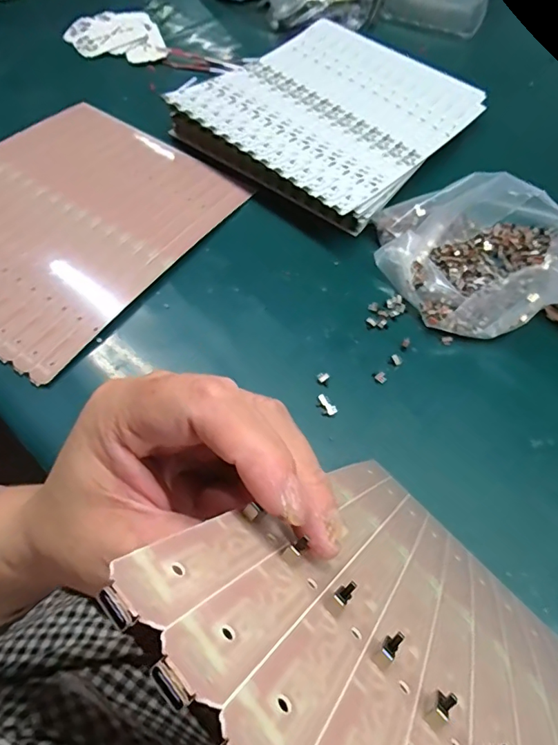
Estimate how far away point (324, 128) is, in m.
0.525
